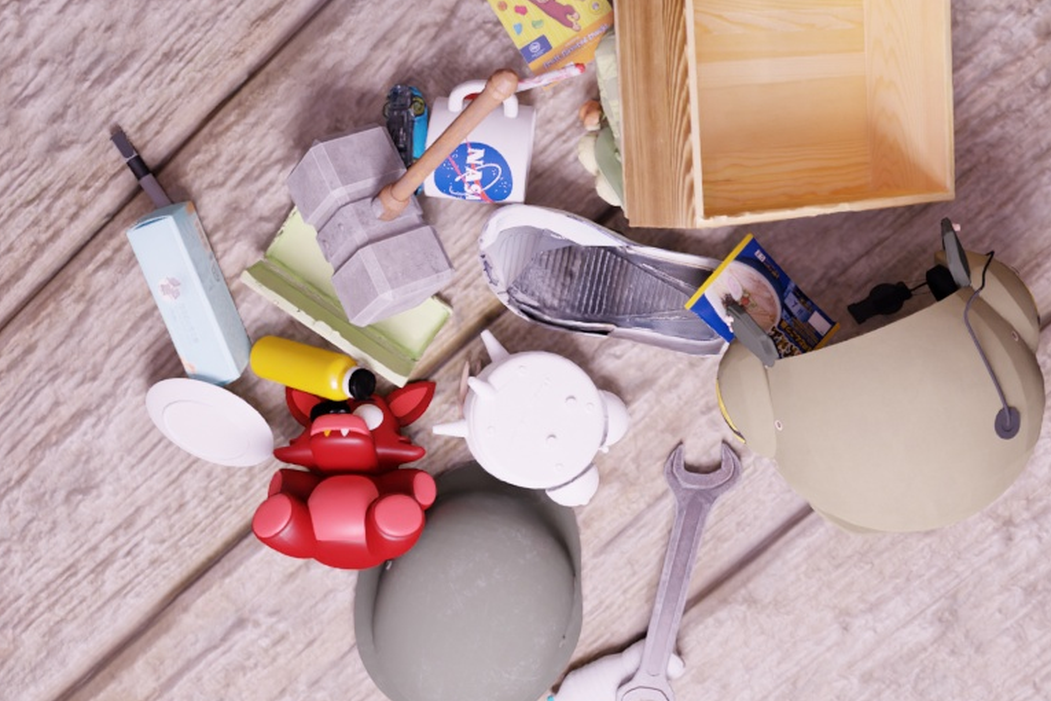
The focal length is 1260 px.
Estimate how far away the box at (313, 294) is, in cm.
120.2
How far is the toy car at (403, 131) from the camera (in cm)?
119.1
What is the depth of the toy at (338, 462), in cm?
118.0
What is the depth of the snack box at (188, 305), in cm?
122.1
